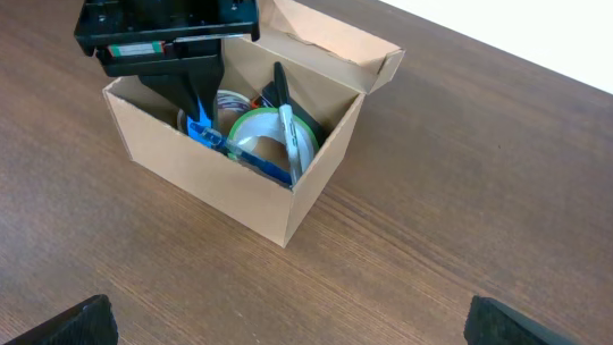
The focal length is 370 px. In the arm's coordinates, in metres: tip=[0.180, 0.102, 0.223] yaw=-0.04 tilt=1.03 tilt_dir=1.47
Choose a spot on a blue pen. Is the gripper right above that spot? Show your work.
Blue pen: at (210, 134)
Where the gripper would land: below the image
Error right in the image ≈ -0.059 m
Error up in the image ≈ 0.193 m
Image right, in the arm's axes = (cos(yaw), sin(yaw)) = (cos(-0.04), sin(-0.04)) = (0.999, -0.040)
Image up, in the arm's axes = (-sin(yaw), cos(yaw)) = (0.040, 0.999)
Move = error right · image right + error up · image up = -0.059 · (0.999, -0.040) + 0.193 · (0.040, 0.999) = (-0.051, 0.195) m
Target = tip + move = (0.180, 0.102) + (-0.051, 0.195) = (0.129, 0.297) m
Distance to move = √((-0.051)² + 0.195²) = 0.202 m
Lined up (within 0.02 m)? 0.202 ≥ 0.02, so no
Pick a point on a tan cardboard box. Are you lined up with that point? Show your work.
Tan cardboard box: at (338, 73)
Where the gripper would land: below the image
Error right in the image ≈ 0.061 m
Error up in the image ≈ 0.280 m
Image right, in the arm's axes = (cos(yaw), sin(yaw)) = (cos(-0.04), sin(-0.04)) = (0.999, -0.040)
Image up, in the arm's axes = (-sin(yaw), cos(yaw)) = (0.040, 0.999)
Move = error right · image right + error up · image up = 0.061 · (0.999, -0.040) + 0.280 · (0.040, 0.999) = (0.072, 0.277) m
Target = tip + move = (0.180, 0.102) + (0.072, 0.277) = (0.252, 0.379) m
Distance to move = √(0.072² + 0.277²) = 0.286 m
Lined up (within 0.02 m)? 0.286 ≥ 0.02, so no
